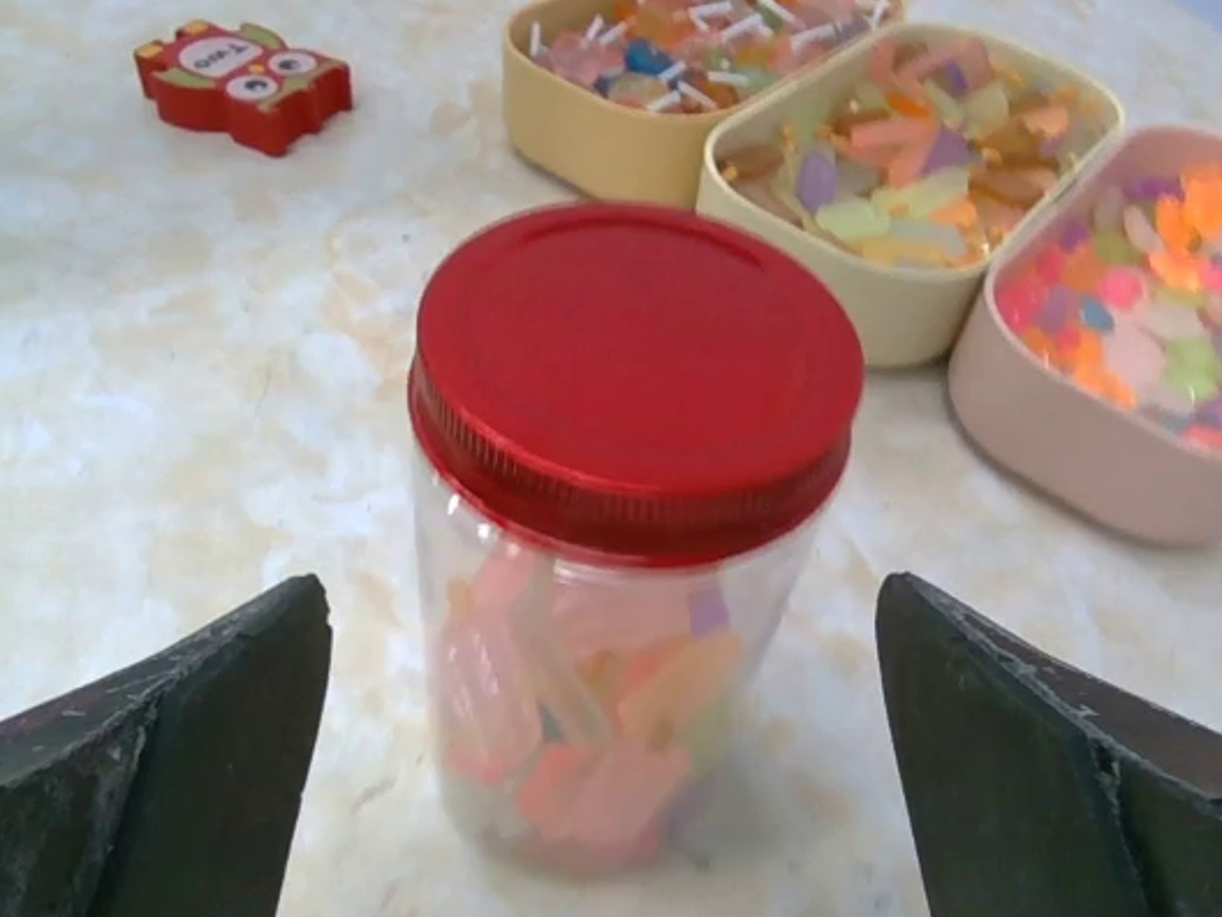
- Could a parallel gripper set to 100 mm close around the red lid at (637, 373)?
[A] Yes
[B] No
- [A]
